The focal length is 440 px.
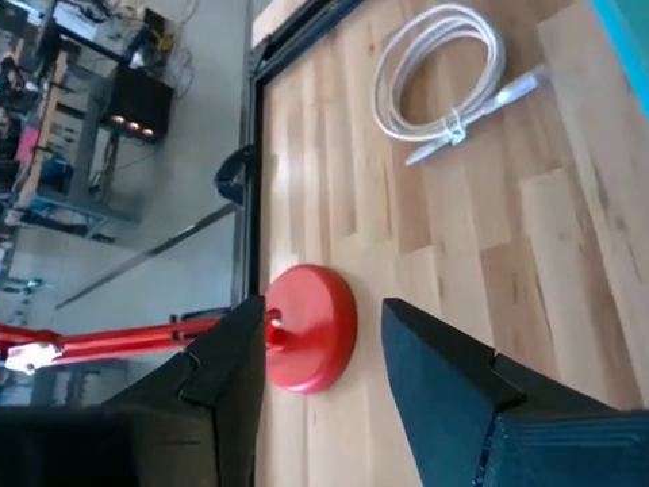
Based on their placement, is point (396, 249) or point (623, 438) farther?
point (396, 249)

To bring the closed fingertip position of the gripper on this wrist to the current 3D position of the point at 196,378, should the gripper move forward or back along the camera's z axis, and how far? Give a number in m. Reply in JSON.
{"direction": "back", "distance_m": 0.045}

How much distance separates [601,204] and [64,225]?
4.01 meters

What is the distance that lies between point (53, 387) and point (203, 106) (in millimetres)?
2246

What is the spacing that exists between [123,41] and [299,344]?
4.42 m

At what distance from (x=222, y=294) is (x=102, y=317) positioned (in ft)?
6.04

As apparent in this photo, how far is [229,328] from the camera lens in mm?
85

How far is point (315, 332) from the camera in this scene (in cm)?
47.8

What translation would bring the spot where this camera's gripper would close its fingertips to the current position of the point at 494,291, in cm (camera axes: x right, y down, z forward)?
(14.1, 2.1, 27.2)

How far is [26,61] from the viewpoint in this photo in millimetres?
3213

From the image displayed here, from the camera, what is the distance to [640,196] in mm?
326

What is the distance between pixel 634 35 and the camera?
0.34 meters

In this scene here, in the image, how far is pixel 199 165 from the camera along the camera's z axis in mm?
2930

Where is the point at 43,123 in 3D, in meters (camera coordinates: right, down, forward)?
(-1.940, -0.830, 2.865)

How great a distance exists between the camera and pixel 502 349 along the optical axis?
364mm

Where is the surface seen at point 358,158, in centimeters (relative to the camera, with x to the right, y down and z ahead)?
(4.1, -10.3, 54.0)

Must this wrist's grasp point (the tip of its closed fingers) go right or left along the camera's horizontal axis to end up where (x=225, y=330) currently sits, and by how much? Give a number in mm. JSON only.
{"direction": "left", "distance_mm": 20}

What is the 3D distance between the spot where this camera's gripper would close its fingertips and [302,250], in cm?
46.3

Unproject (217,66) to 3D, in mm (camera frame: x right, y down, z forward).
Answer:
(-796, -1303, 3180)

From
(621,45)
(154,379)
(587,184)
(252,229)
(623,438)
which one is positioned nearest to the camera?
(623,438)

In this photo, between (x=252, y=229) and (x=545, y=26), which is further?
(x=252, y=229)

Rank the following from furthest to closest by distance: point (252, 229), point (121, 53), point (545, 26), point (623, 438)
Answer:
point (121, 53) → point (252, 229) → point (545, 26) → point (623, 438)

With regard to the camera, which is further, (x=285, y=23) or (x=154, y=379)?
(x=285, y=23)

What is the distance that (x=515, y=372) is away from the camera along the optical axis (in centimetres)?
7.0

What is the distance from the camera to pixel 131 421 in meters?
0.03

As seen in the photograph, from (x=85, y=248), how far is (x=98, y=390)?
1846mm

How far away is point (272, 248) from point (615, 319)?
16.23 inches
